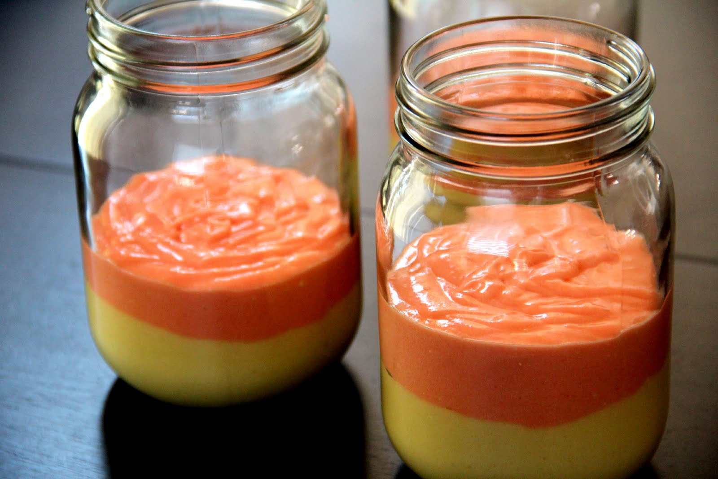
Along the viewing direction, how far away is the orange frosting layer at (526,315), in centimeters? about 39.8 centimeters
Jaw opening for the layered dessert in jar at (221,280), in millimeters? about 84 millimeters
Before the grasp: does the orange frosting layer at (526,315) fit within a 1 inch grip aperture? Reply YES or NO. NO
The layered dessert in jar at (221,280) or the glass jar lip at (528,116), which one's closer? the glass jar lip
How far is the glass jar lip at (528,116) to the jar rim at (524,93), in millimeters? about 62 millimeters
